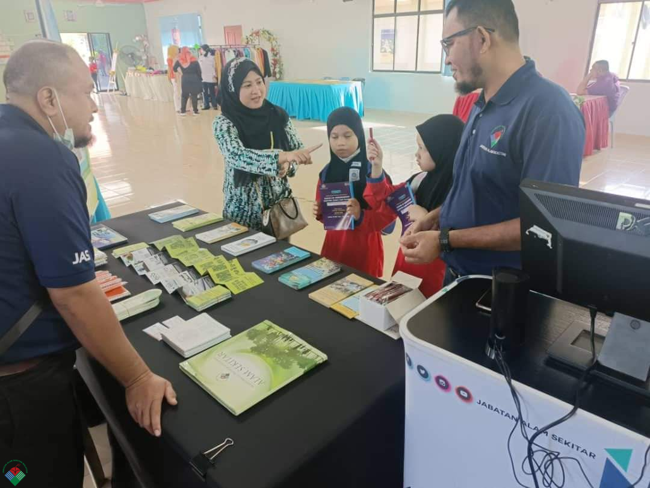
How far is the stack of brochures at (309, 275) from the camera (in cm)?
153.3
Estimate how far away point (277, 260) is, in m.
1.64
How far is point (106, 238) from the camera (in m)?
1.86
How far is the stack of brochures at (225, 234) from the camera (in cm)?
189.9
